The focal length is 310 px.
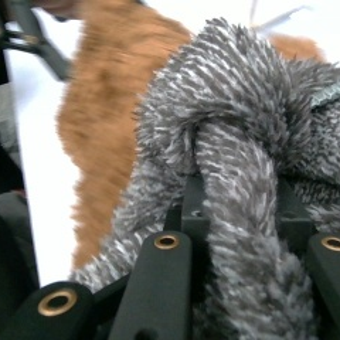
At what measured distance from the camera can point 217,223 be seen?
0.239ft

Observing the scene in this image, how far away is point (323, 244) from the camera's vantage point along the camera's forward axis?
0.219ft

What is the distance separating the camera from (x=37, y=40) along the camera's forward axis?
20.9 centimetres

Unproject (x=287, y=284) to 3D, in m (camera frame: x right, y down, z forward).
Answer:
(0.024, 0.024, 0.062)

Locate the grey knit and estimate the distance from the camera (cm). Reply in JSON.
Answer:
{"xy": [242, 192], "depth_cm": 7.4}

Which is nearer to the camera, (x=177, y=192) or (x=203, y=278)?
(x=203, y=278)

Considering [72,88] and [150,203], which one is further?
[72,88]

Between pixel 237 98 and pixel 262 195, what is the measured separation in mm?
26

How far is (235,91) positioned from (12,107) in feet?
5.719

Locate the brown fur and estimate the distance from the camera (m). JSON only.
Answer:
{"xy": [101, 128], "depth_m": 0.191}

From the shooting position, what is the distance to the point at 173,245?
7.0 centimetres

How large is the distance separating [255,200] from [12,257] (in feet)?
1.033

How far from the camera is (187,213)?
3.09 inches

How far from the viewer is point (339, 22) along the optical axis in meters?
0.297

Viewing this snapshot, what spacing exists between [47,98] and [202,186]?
33.7cm

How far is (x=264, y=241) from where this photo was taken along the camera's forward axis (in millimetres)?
67

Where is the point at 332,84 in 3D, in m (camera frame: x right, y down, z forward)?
(0.051, -0.027, 0.092)

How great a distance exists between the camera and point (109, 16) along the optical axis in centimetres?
19.3

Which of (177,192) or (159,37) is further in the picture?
(159,37)
